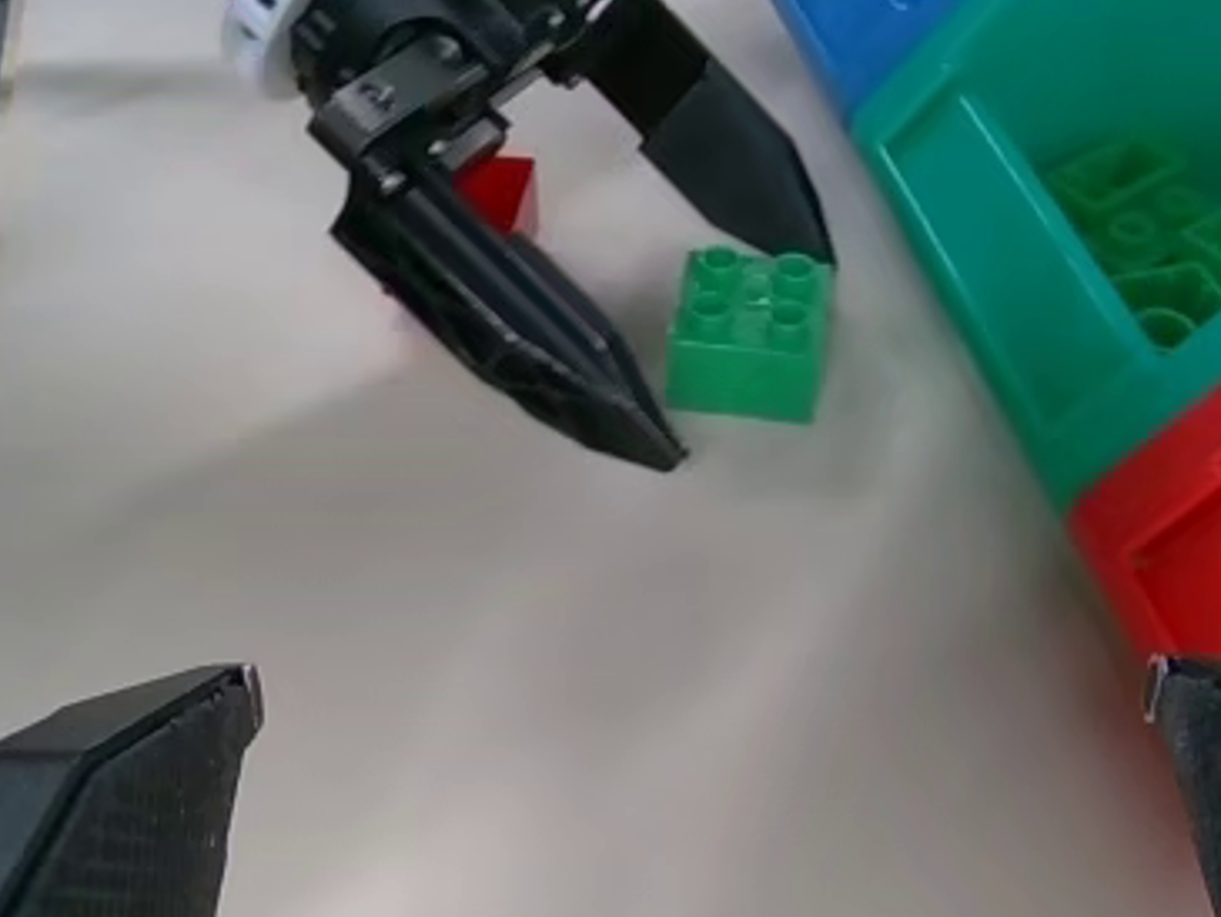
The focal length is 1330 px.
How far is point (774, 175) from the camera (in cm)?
29.6
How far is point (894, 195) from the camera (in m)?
0.283
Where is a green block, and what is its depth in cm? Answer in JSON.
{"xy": [750, 332], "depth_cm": 27.4}
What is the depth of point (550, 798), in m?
0.236
